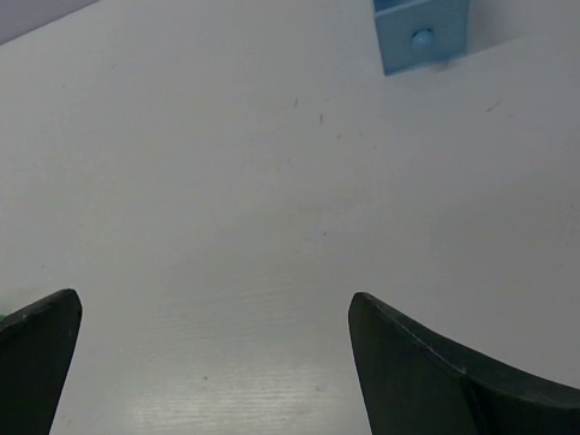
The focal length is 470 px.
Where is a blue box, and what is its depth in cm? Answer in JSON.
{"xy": [410, 27], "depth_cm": 40.0}
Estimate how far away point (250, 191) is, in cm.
46.1
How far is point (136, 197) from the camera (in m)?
0.515
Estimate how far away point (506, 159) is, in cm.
37.7
